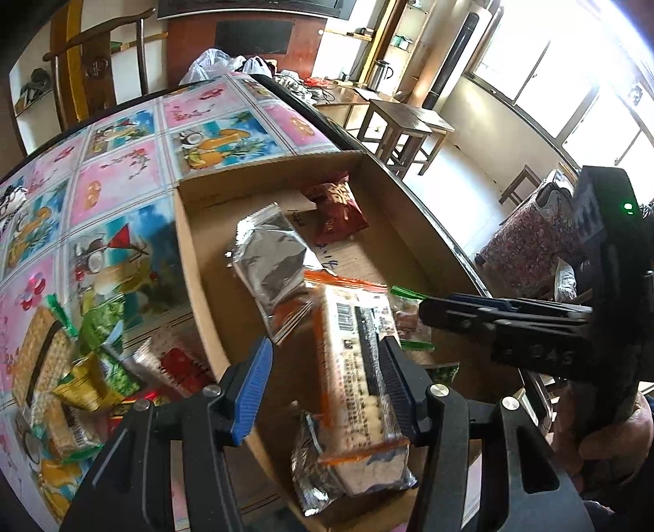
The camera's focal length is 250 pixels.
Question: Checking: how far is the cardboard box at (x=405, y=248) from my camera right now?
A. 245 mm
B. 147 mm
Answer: A

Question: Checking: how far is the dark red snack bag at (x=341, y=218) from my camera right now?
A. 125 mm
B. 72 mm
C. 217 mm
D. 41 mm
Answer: C

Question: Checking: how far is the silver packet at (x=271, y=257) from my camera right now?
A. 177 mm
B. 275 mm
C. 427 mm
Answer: A

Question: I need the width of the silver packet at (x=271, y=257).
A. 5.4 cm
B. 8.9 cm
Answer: A

